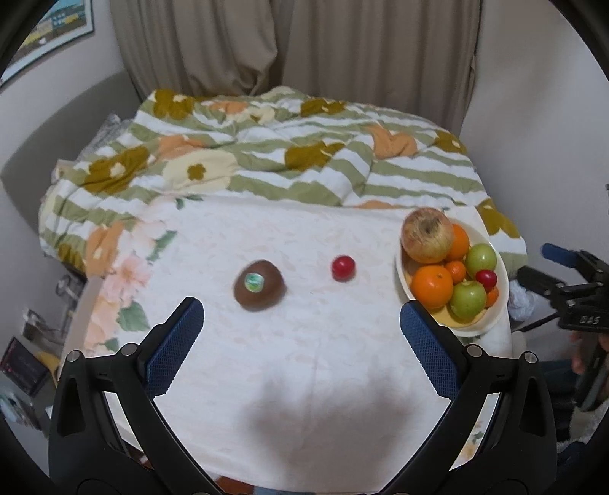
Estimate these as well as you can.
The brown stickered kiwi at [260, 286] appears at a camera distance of 25.7 centimetres.
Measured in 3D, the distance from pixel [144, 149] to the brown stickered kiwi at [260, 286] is 90.6 centimetres.
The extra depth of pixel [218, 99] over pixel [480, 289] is 86.5 centimetres.
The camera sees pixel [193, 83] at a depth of 108.2 centimetres.
